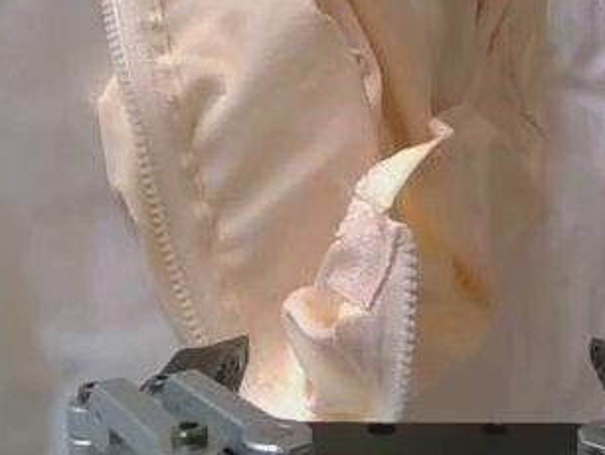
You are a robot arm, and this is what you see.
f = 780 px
Find the depth of the spot at (303, 56). [inches] Digits only.
Answer: 11.0
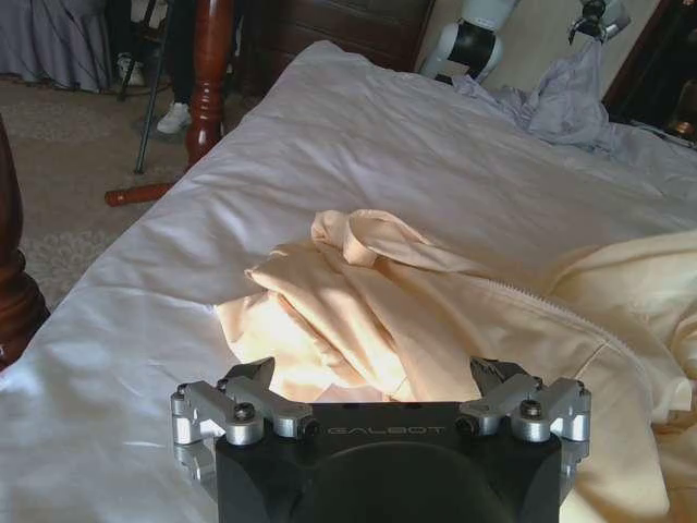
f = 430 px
Find the depth of the garment @ (414, 316). [inches] Digits only.
Answer: 12.7
